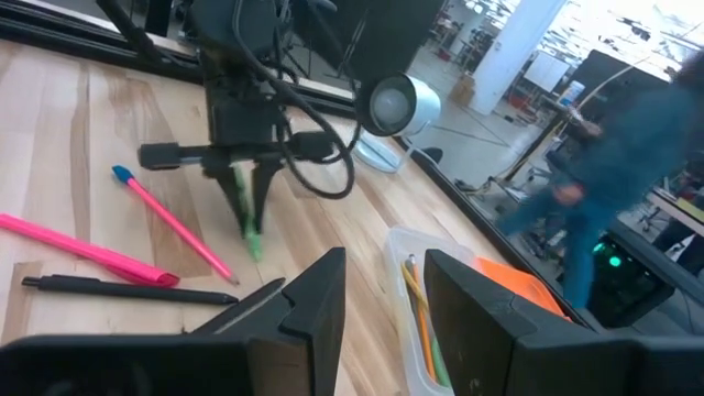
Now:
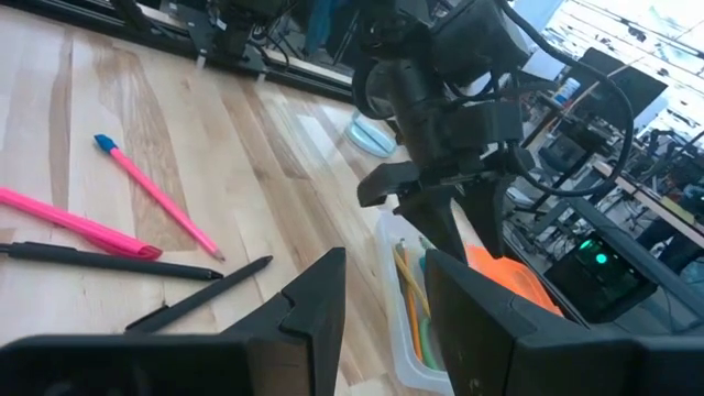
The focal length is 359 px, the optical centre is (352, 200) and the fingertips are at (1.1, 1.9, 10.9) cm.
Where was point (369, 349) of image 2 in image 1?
[382, 368]
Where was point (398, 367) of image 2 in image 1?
[411, 385]
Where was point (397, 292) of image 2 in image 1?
[408, 309]
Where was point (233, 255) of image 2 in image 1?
[247, 279]
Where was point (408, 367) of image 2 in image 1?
[420, 385]
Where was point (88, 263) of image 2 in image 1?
[111, 293]
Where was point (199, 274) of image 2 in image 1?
[215, 299]
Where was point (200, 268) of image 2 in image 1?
[216, 293]
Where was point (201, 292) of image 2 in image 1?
[218, 317]
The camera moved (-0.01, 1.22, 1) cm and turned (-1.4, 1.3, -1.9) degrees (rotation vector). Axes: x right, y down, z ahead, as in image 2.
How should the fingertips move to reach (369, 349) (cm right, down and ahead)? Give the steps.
Same point in image 1: (382, 368)
Lens distortion: small
With the camera's turn undone = (382, 368) rotated by (1.4, -1.3, 1.9) degrees = (368, 358)
Disparity in y = 358 - 349 = 9 px, too small to triangulate
Depth: about 32.1 cm
Right of the camera = (x - centre x) * depth / focal length = (369 - 352) * 32.1 / 359 = 1.5 cm
Down from the camera = (y - centre y) * depth / focal length = (349 - 200) * 32.1 / 359 = 13.3 cm
Offset = (right, down, depth) - fingertips = (1.5, 13.3, 32.1) - (1.1, 1.9, 10.9) = (0.4, 11.4, 21.2) cm
Between the fingers? no
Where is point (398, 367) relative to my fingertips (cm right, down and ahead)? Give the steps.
Same point in image 1: (411, 385)
Lens distortion: small
With the camera's turn undone = (411, 385) rotated by (1.4, -1.3, 1.9) degrees = (396, 375)
Disparity in y = 375 - 367 = 8 px, too small to triangulate
Depth: about 31.0 cm
Right of the camera = (x - centre x) * depth / focal length = (398 - 352) * 31.0 / 359 = 4.0 cm
Down from the camera = (y - centre y) * depth / focal length = (367 - 200) * 31.0 / 359 = 14.4 cm
Offset = (right, down, depth) - fingertips = (4.0, 14.4, 31.0) - (1.1, 1.9, 10.9) = (2.9, 12.5, 20.1) cm
Between the fingers? no
